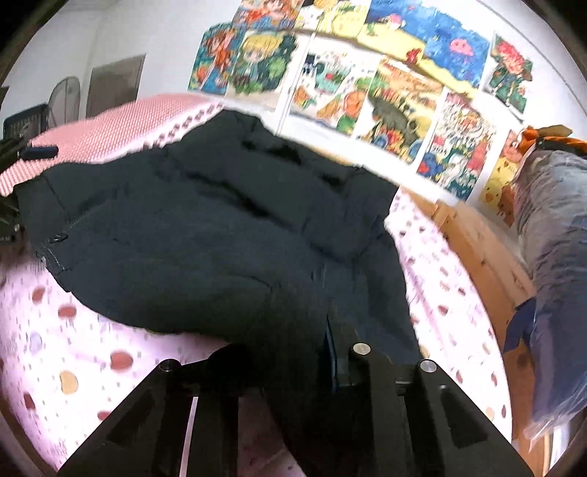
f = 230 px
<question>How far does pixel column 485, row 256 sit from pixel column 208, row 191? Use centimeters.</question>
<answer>Around 64.4 cm</answer>
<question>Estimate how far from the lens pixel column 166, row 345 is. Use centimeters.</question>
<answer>Around 13.1 cm</answer>
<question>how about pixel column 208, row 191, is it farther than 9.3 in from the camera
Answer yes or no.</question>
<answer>Yes</answer>
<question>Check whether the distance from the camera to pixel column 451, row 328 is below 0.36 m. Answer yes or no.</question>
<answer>Yes</answer>
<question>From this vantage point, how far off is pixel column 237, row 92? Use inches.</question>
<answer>Around 30.3 in</answer>
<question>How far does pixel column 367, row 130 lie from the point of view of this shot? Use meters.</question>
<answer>Around 0.719 m</answer>
